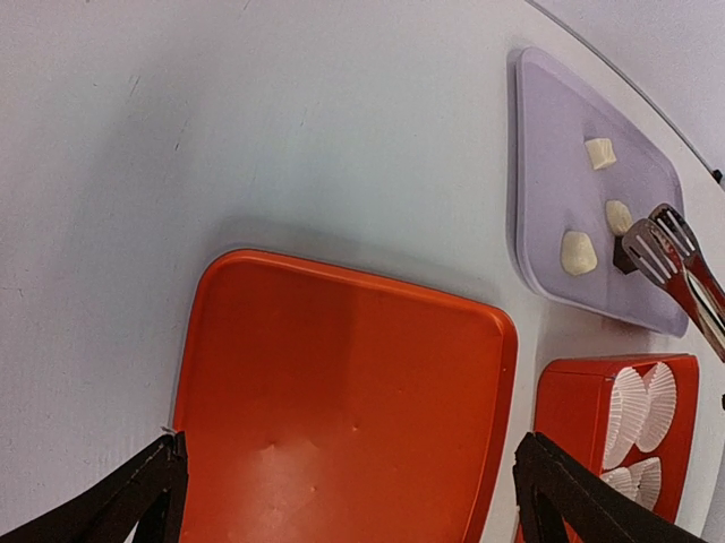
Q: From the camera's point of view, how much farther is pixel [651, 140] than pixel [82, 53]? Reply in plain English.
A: Pixel [651, 140] is more remote from the camera than pixel [82, 53] by 212 mm.
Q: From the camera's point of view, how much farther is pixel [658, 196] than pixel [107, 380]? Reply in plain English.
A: Pixel [658, 196] is more remote from the camera than pixel [107, 380] by 198 mm.
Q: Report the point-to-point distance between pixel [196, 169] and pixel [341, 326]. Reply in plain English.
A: The estimated distance from pixel [341, 326] to pixel [196, 169] is 107 mm.
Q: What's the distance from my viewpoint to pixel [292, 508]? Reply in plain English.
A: Relative to the camera, pixel [292, 508] sits at a depth of 168 mm.
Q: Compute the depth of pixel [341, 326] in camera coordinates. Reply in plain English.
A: The distance between the lens and pixel [341, 326] is 191 mm.
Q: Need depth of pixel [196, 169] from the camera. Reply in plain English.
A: The photo places pixel [196, 169] at a depth of 177 mm.
